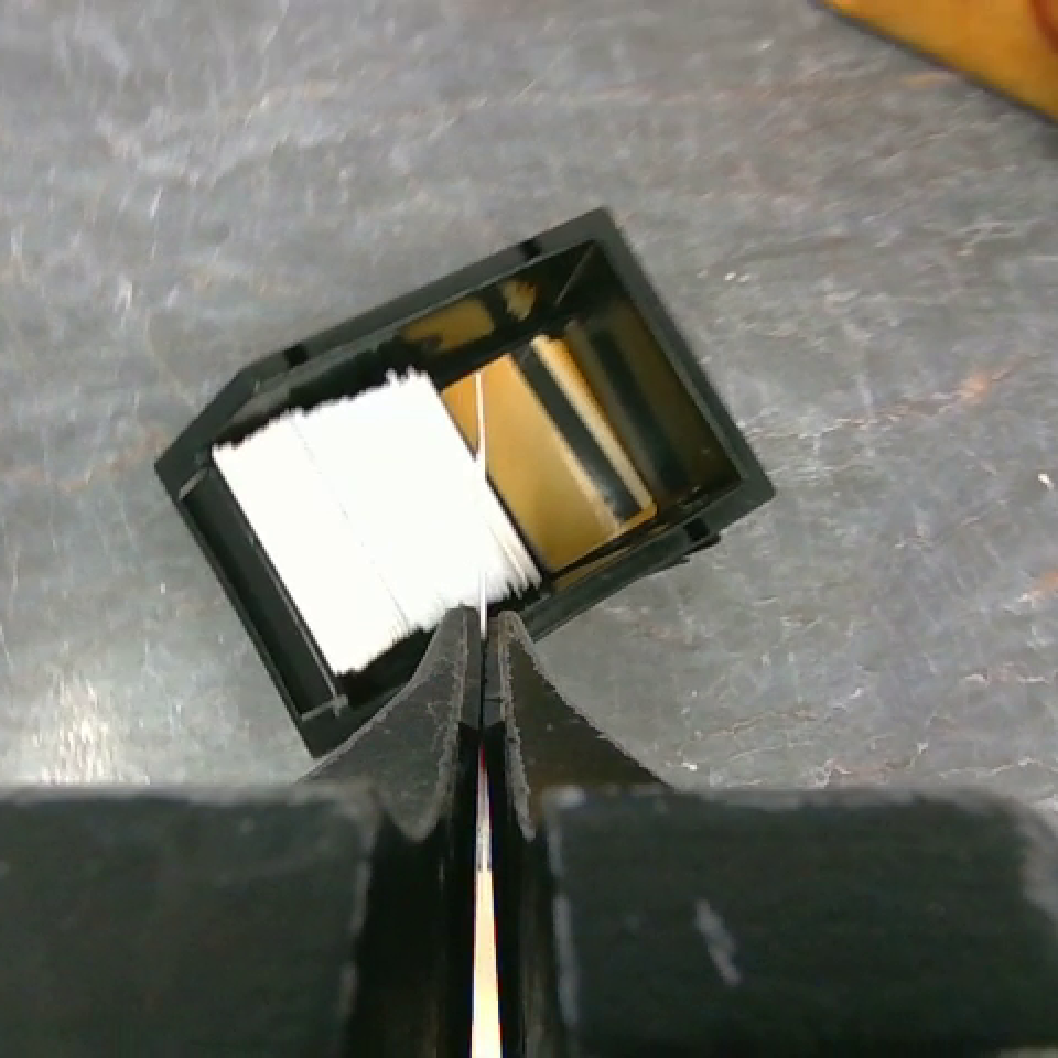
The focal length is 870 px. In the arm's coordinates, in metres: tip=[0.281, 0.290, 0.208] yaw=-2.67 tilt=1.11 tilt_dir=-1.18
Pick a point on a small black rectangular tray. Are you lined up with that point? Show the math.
Small black rectangular tray: at (574, 285)
Going straight down, the gripper lands at: (397, 687)
Offset right in the image: about 0.065 m
Offset up in the image: about 0.156 m
Image right, in the arm's axes = (cos(yaw), sin(yaw)) = (cos(-2.67), sin(-2.67)) = (-0.891, -0.454)
Image up, in the arm's axes = (-sin(yaw), cos(yaw)) = (0.454, -0.891)
Move = offset right * image right + offset up * image up = 0.065 * (-0.891, -0.454) + 0.156 * (0.454, -0.891) = (0.013, -0.169) m
Goal = tip + move = (0.281, 0.290) + (0.013, -0.169) = (0.294, 0.121) m
Distance to move = sqrt(0.013^2 + (-0.169)^2) = 0.169 m
Lined up (within 0.02 m)? 0.169 >= 0.02, so no
